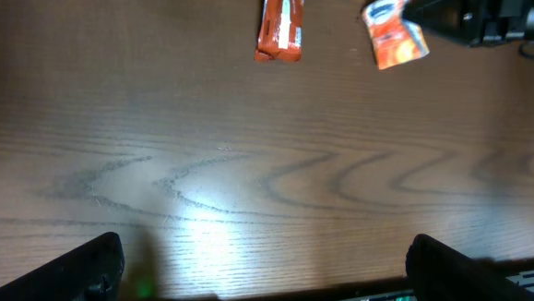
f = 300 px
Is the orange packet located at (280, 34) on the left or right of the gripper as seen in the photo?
right
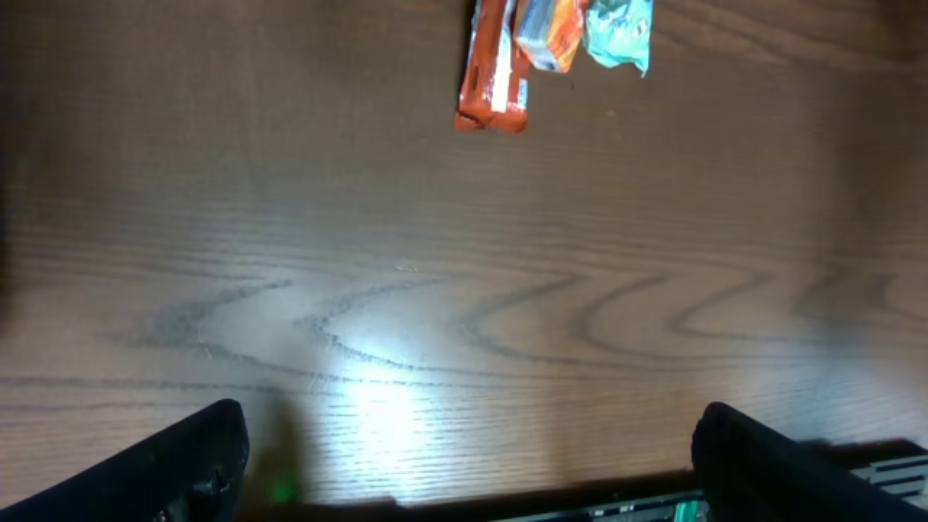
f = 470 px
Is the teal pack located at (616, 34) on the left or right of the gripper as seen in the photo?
right
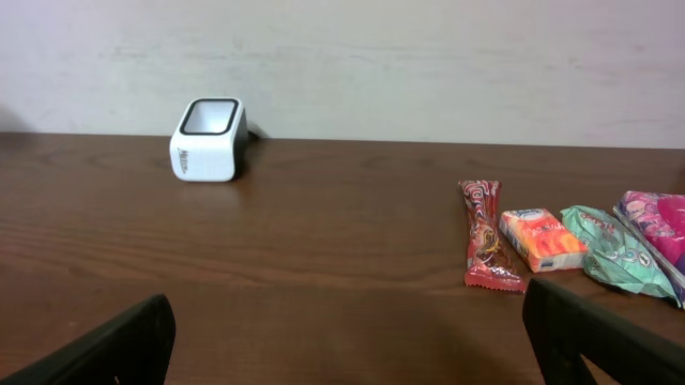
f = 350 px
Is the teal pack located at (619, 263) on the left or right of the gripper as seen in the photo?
right
